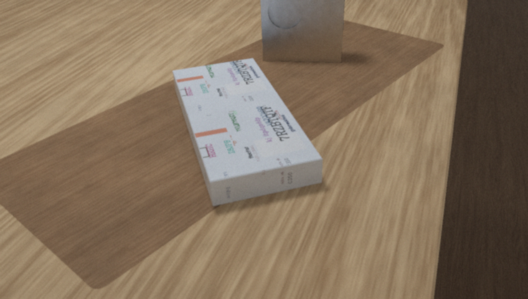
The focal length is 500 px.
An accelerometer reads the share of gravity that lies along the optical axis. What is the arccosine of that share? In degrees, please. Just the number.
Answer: 56
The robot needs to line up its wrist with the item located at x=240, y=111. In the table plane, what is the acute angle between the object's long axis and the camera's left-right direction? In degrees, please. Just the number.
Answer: 74
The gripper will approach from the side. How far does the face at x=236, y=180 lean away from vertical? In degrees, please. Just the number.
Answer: 1
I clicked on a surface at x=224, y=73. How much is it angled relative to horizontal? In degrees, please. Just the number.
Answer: 0
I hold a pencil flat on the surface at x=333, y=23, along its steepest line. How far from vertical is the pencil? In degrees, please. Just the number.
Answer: 0
